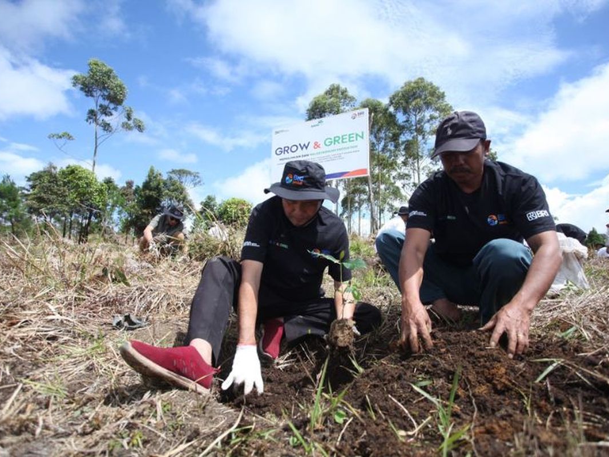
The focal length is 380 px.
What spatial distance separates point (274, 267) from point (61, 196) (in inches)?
856

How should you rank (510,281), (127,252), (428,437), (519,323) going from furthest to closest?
1. (127,252)
2. (510,281)
3. (519,323)
4. (428,437)

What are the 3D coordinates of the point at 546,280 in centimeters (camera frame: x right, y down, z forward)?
(104, 22, 162)

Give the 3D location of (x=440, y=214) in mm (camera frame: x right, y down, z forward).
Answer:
(760, -79, 2119)

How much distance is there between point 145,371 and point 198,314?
405mm

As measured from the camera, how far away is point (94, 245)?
3.35 metres

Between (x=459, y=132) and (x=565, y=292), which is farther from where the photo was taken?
(x=565, y=292)

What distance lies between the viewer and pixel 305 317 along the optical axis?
7.54 feet

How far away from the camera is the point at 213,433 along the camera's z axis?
1424mm

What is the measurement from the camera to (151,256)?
4.35 metres

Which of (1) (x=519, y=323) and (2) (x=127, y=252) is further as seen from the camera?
(2) (x=127, y=252)

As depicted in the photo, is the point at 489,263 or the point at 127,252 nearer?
the point at 489,263

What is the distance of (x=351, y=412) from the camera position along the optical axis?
142 centimetres

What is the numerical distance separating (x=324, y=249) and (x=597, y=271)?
337cm

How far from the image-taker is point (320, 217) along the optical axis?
2.36m

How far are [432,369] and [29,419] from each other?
146 centimetres

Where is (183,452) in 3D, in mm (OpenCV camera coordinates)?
(-419, 776, 1346)

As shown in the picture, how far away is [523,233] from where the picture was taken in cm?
187

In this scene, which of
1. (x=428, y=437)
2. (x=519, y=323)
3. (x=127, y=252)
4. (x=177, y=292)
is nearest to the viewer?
(x=428, y=437)

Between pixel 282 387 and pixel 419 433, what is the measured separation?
0.74 meters

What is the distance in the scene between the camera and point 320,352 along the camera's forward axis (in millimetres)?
2149

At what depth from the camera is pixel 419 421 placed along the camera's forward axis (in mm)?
1279

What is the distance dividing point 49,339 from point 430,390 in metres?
1.95
